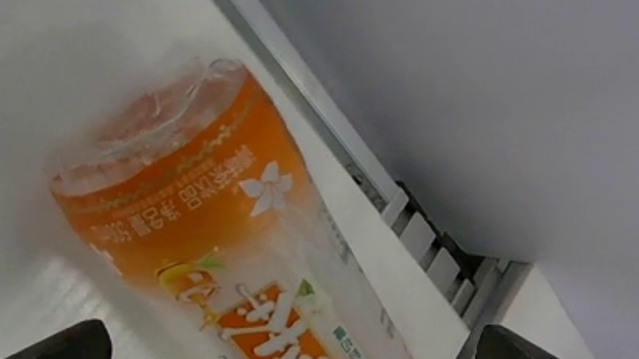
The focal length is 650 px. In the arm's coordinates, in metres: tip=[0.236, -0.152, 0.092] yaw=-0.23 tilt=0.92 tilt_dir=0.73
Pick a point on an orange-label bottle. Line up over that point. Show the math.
Orange-label bottle: at (217, 213)
Going straight down, the gripper lands at: (221, 312)
Gap right in the picture ≈ -0.005 m
Gap up in the picture ≈ 0.027 m
Picture right, in the arm's axes = (cos(yaw), sin(yaw)) = (cos(-0.23), sin(-0.23)) = (0.974, -0.228)
Picture up, in the arm's axes = (-sin(yaw), cos(yaw)) = (0.228, 0.974)
Move = gap right * picture right + gap up * picture up = -0.005 * (0.974, -0.228) + 0.027 * (0.228, 0.974) = (0.001, 0.027) m
Target = tip + move = (0.236, -0.152) + (0.001, 0.027) = (0.237, -0.125) m
Length of the move = sqrt(0.001^2 + 0.027^2) = 0.027 m
Lined up already (within 0.02 m)? 0.027 >= 0.02, so no
